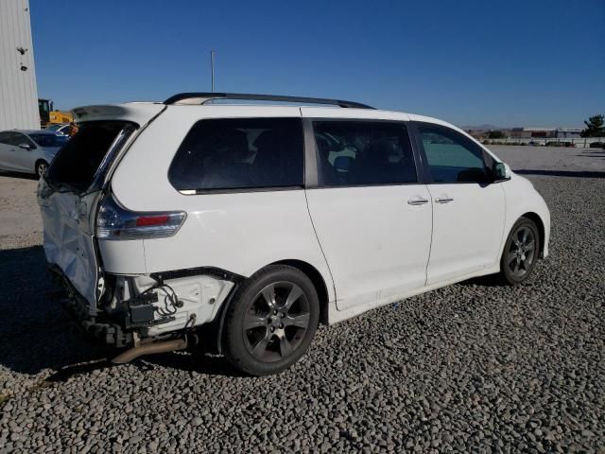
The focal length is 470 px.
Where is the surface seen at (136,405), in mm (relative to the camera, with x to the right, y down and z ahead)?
(-1025, 1101, 2902)

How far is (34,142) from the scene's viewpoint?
47.9ft

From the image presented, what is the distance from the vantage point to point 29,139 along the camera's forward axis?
574 inches

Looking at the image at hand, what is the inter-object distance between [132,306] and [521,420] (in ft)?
7.69

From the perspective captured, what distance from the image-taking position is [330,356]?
140 inches

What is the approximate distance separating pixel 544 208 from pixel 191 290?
13.5 feet

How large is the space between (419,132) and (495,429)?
2444 mm

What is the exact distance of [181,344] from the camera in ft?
9.78

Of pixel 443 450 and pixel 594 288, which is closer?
pixel 443 450

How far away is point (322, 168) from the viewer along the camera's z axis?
3428 mm

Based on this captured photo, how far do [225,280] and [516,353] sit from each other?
231cm

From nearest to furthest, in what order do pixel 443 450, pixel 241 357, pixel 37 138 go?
pixel 443 450 < pixel 241 357 < pixel 37 138

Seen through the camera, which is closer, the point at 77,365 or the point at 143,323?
the point at 143,323

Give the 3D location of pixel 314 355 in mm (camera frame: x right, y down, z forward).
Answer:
(90, 975, 3576)

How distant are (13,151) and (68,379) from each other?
14133 millimetres

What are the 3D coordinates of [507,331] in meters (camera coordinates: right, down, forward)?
(1.73, 0.88, 3.98)

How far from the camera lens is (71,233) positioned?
9.88ft

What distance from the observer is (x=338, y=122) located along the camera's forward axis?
3.62m

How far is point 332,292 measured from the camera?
3434 mm

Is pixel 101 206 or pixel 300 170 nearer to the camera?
pixel 101 206

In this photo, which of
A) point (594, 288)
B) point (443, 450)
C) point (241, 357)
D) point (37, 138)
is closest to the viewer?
point (443, 450)

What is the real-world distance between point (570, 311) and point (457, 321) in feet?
3.78

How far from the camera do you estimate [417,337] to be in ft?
12.7
